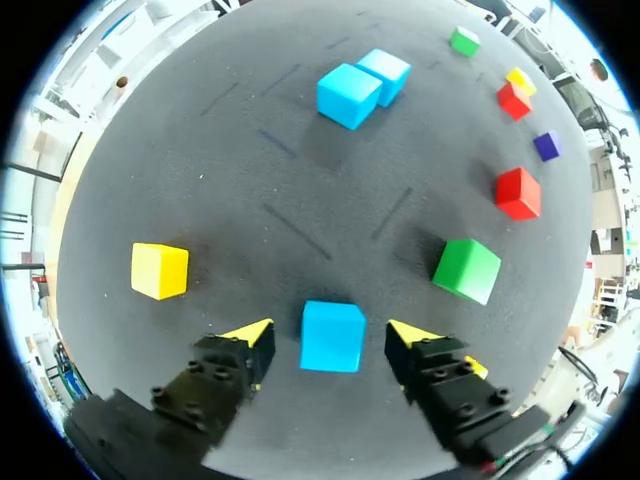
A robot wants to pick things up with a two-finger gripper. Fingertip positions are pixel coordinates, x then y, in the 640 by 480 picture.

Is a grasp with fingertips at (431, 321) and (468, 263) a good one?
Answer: No

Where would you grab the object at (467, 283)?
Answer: [[425, 277], [471, 304]]

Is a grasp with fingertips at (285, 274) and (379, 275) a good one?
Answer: No

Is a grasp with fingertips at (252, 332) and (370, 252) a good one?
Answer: No

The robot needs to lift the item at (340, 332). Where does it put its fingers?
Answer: [[284, 323], [374, 327]]

